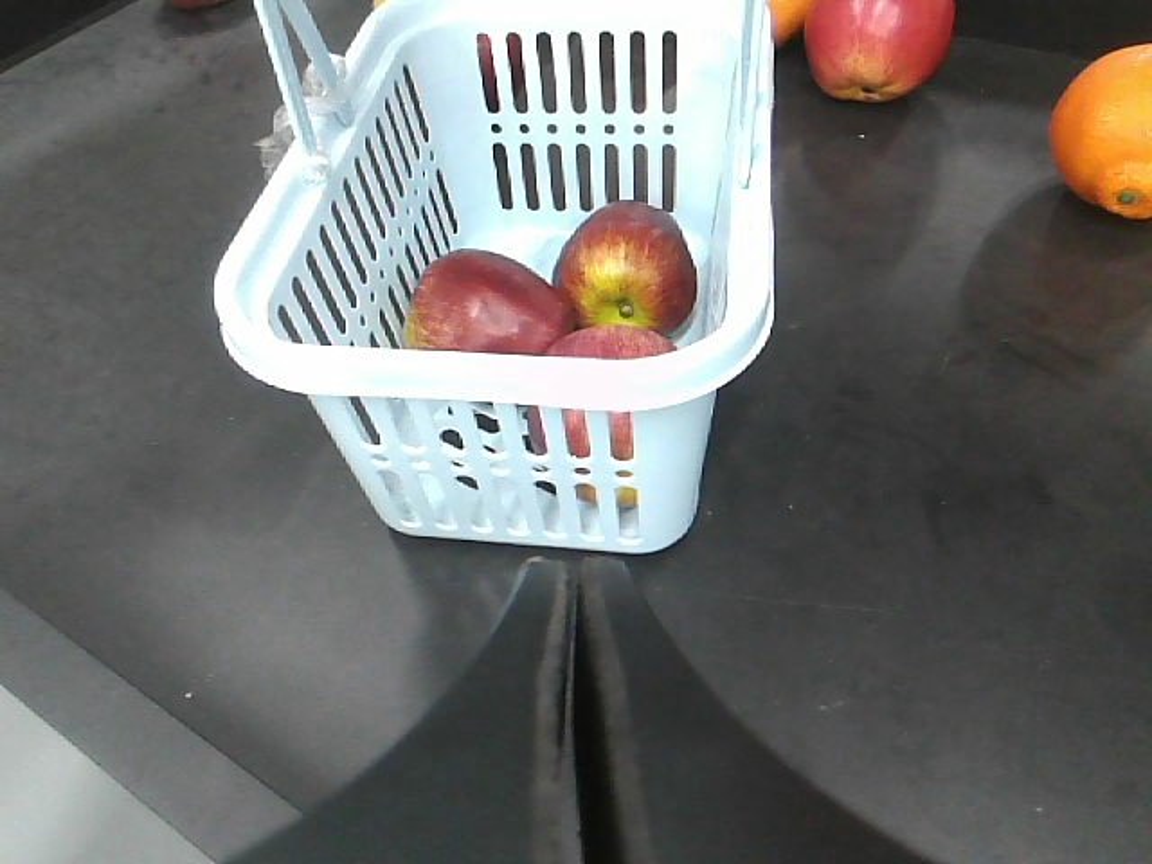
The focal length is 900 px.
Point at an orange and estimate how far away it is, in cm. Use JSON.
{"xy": [1102, 117], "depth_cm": 48.4}
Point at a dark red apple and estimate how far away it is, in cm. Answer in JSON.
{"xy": [477, 301], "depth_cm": 41.7}
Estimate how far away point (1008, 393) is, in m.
0.460
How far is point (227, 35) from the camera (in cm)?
78.0
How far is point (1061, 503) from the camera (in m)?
0.414
